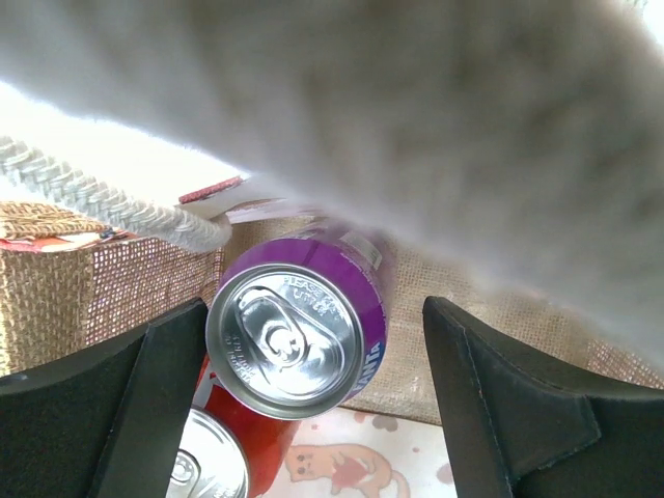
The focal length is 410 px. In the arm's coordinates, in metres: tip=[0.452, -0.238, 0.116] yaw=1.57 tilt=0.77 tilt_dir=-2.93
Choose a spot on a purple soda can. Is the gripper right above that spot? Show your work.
Purple soda can: pixel (296, 331)
Where the gripper would land: (316, 304)
Offset right in the picture ≈ 0.003 m
Offset up in the picture ≈ 0.001 m
Picture right, in the arm's axes = (cos(yaw), sin(yaw)) = (cos(1.57), sin(1.57)) = (0.001, 1.000)
Picture up, in the arm's axes = (-sin(yaw), cos(yaw)) = (-1.000, 0.001)
Move = offset right × picture right + offset up × picture up = 0.003 × (0.001, 1.000) + 0.001 × (-1.000, 0.001) = (-0.001, 0.003) m
New position = tip + move = (0.452, -0.238) + (-0.001, 0.003) = (0.451, -0.235) m
Distance to move = √((-0.001)² + 0.003²) = 0.003 m
Lined up (within 0.02 m)? 0.003 < 0.02, so yes
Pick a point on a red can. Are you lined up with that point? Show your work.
Red can: pixel (264, 436)
Where the gripper would land: (316, 304)
Offset right in the picture ≈ -0.019 m
Offset up in the picture ≈ -0.050 m
Picture right, in the arm's axes = (cos(yaw), sin(yaw)) = (cos(1.57), sin(1.57)) = (0.001, 1.000)
Picture up, in the arm's axes = (-sin(yaw), cos(yaw)) = (-1.000, 0.001)
Move = offset right × picture right + offset up × picture up = -0.019 × (0.001, 1.000) + (-0.050) × (-1.000, 0.001) = (0.050, -0.019) m
New position = tip + move = (0.452, -0.238) + (0.050, -0.019) = (0.502, -0.257) m
Distance to move = √(0.050² + (-0.019)²) = 0.053 m
Lined up (within 0.02 m)? 0.053 ≥ 0.02, so no
